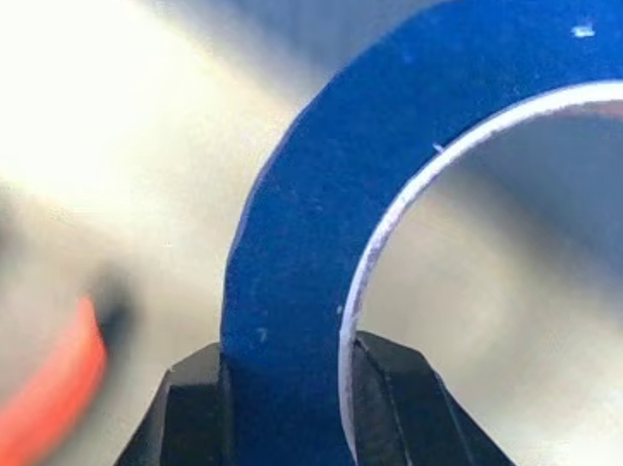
From the camera, how far is point 356,187?
Answer:
0.101 metres
Say how far point 261,444 is from point 251,305.
Answer:
0.020 metres
From this vantage point, how far off is point 349,89?
Answer:
0.103 metres
Could you estimate how far point 278,357 is from the camera?
Answer:
0.096 metres
What's the z-distance of point 613,50 from the camera?
Answer:
0.109 metres
